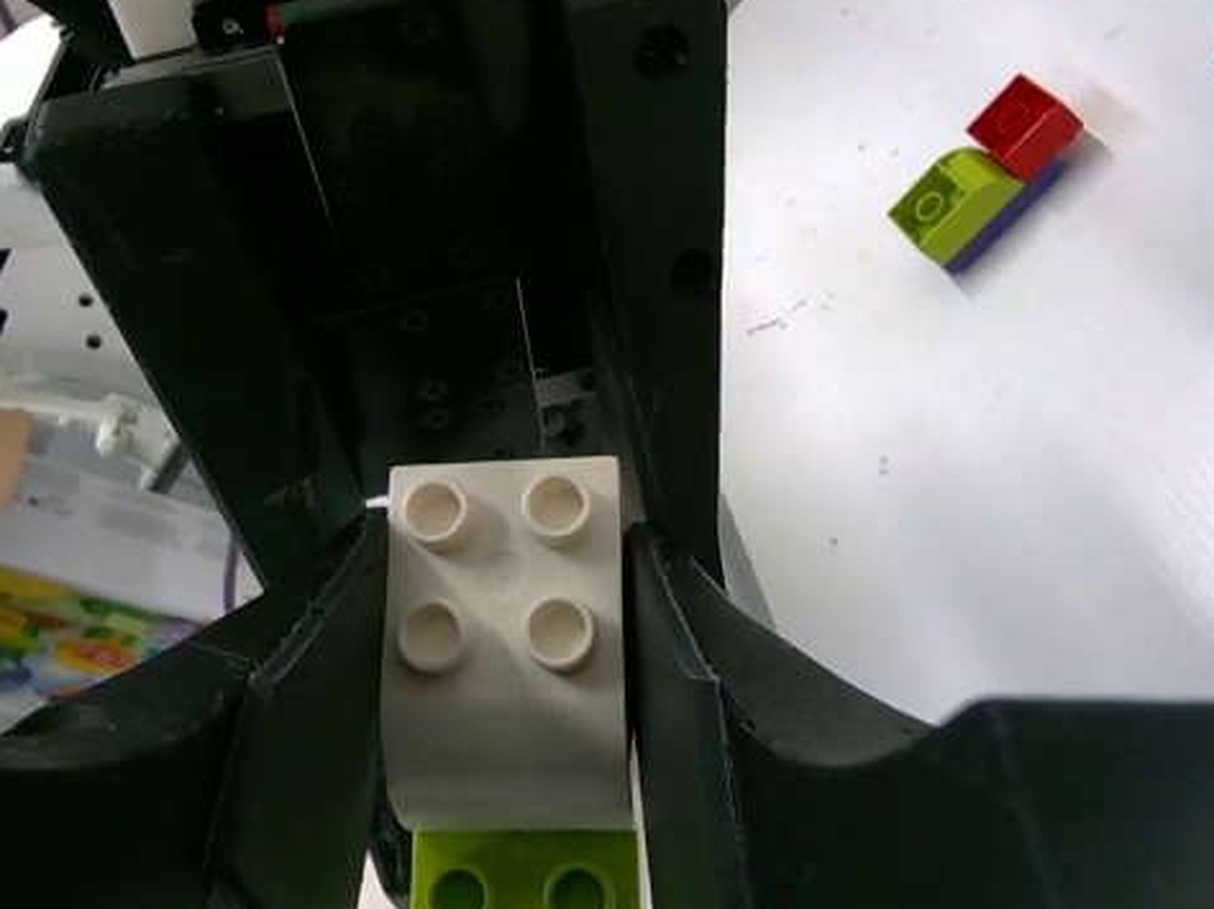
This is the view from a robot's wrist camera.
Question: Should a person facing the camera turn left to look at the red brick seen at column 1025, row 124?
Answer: Yes.

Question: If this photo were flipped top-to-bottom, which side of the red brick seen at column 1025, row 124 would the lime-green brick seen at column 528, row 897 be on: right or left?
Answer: Left.

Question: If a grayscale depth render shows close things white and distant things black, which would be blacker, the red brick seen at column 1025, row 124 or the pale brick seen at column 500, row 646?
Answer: The red brick.

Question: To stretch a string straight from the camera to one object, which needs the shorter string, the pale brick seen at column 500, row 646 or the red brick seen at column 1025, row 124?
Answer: The pale brick.

